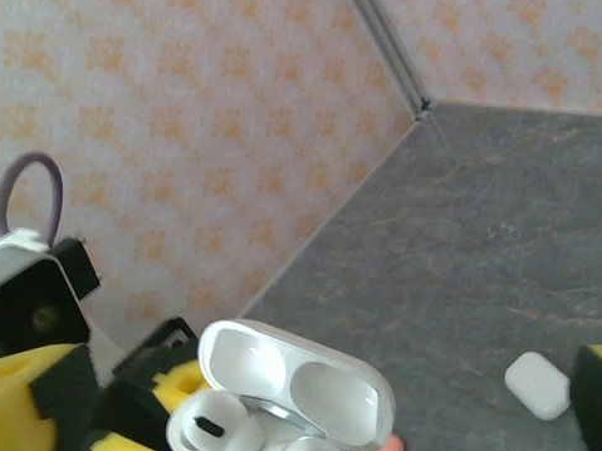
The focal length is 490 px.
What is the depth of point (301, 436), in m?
0.131
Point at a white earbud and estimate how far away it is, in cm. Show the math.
Position in the image: (220, 429)
Endpoints: (186, 413), (264, 440)
Size in the image = sqrt((264 - 186)^2 + (440 - 413)^2) = 83 px
Physical size: about 2.2 cm
Distance = focal length * physical size / size in the image = 490 * 2.2 / 83 = 13.0 cm
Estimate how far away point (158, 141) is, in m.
0.725
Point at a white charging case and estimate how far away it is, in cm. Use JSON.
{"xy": [304, 388], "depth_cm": 13.3}
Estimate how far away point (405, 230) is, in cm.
71.2
